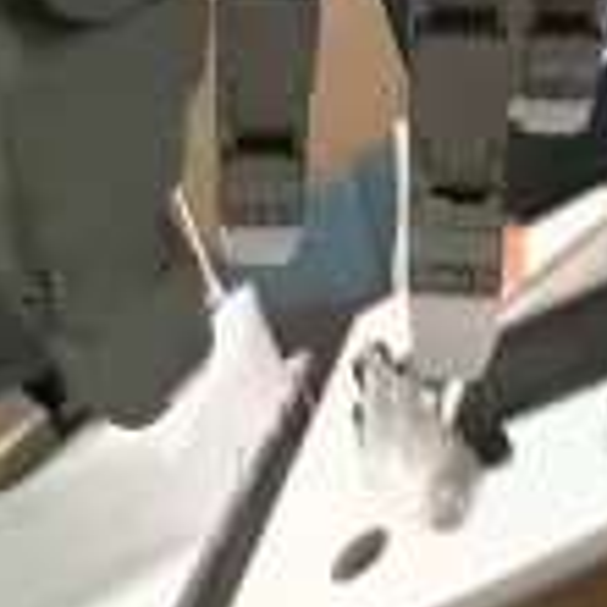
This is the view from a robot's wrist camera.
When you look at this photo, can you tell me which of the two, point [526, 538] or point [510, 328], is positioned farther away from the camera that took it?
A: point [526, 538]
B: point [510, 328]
B
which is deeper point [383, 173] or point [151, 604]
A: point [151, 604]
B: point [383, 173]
B
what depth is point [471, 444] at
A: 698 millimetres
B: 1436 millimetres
A
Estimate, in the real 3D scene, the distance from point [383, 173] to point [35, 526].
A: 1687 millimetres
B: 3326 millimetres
A
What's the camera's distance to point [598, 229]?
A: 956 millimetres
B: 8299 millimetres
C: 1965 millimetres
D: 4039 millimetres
A
